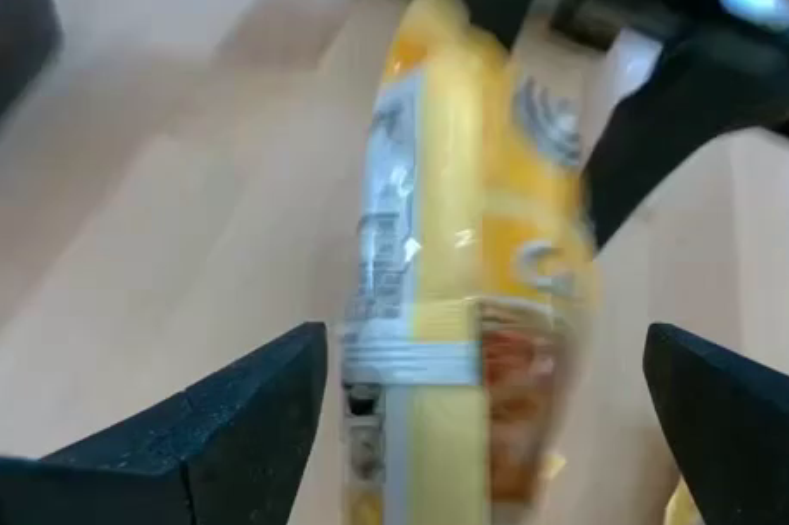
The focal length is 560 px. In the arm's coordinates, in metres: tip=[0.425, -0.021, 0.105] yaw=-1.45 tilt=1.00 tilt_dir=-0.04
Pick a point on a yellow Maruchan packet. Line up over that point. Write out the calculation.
Yellow Maruchan packet: at (474, 243)
Going straight down, the gripper lands at: (385, 479)
Offset right in the image ~ -0.006 m, ignoring height (the point only appears right of the landing spot because of the viewpoint)
Offset up in the image ~ 0.013 m
Image right, in the arm's axes = (cos(yaw), sin(yaw)) = (cos(-1.45), sin(-1.45)) = (0.121, -0.993)
Image up, in the arm's axes = (-sin(yaw), cos(yaw)) = (0.993, 0.121)
Move = offset right * image right + offset up * image up = -0.006 * (0.121, -0.993) + 0.013 * (0.993, 0.121) = (0.012, 0.008) m
Goal = tip + move = (0.425, -0.021) + (0.012, 0.008) = (0.437, -0.013) m
Distance to move = sqrt(0.012**2 + 0.008**2) = 0.014 m
Already lined up (within 0.02 m)? 0.014 < 0.02, so yes
